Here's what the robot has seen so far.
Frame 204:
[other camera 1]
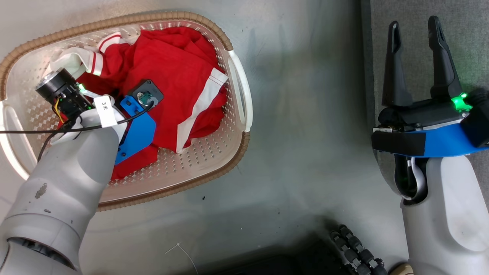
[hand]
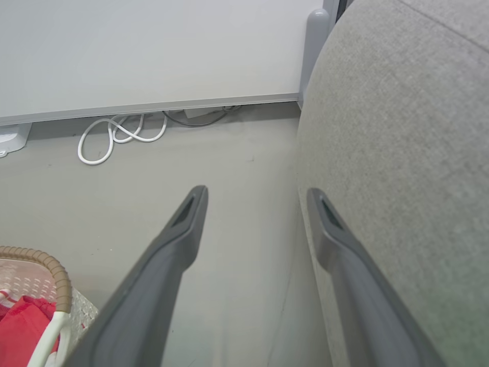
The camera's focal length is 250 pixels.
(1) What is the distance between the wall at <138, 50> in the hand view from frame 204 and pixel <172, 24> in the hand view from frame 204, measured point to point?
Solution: 8.1 centimeters.
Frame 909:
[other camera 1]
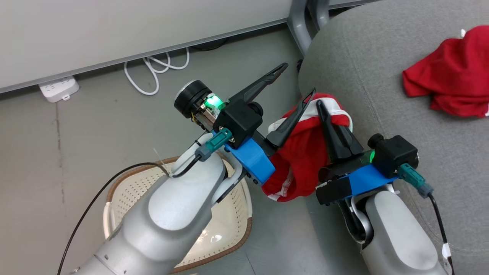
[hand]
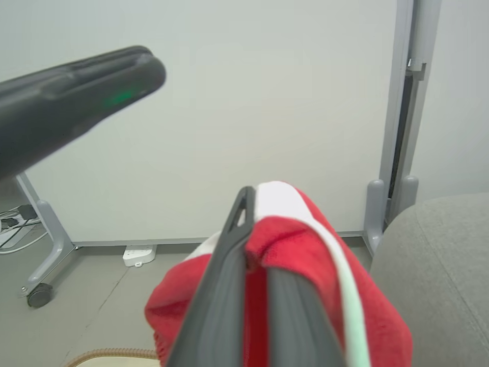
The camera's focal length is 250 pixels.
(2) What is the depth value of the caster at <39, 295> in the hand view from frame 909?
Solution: 70.8 centimeters.
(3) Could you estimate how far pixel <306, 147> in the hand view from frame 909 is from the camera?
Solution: 58.4 centimeters.
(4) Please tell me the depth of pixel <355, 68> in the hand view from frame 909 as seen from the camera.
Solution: 49.0 centimeters.
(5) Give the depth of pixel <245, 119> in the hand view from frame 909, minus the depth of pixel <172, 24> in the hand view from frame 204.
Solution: 13.8 centimeters.
